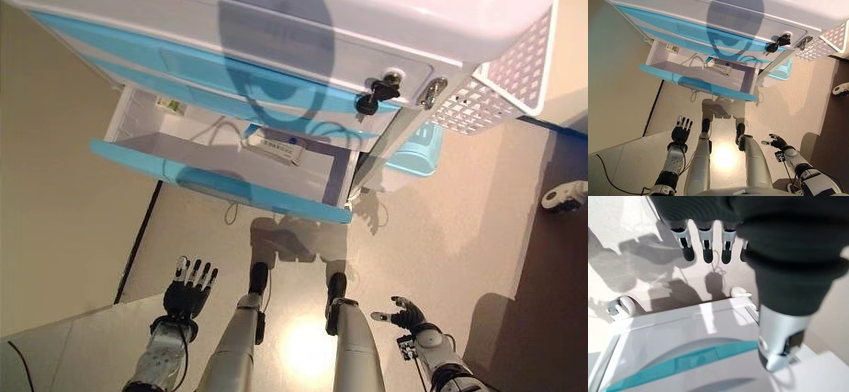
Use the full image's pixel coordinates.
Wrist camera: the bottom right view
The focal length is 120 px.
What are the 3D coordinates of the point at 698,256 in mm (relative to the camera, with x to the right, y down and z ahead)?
(-79, -198, 525)

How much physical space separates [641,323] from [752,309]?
390 millimetres

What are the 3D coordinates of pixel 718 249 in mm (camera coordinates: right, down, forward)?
(10, -232, 535)

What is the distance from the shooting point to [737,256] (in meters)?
0.57

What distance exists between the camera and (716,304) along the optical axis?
508 millimetres

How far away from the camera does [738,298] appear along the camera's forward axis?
558 millimetres

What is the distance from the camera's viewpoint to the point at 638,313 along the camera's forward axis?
0.55 meters

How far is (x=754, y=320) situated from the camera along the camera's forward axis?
1.365 feet

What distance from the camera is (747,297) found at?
0.62 m

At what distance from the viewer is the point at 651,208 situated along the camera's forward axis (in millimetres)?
422

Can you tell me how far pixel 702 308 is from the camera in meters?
0.48
